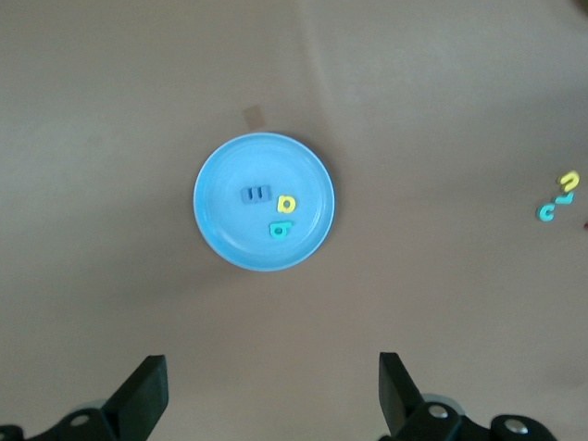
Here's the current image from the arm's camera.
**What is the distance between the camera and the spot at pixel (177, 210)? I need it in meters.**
0.528 meters

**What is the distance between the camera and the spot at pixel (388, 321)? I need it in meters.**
0.583 meters

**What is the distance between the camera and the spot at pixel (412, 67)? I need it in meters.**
0.486 meters

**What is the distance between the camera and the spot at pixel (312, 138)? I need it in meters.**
0.507 meters

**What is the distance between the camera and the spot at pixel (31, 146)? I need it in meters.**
0.500 meters

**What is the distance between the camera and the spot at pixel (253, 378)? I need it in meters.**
0.604 meters

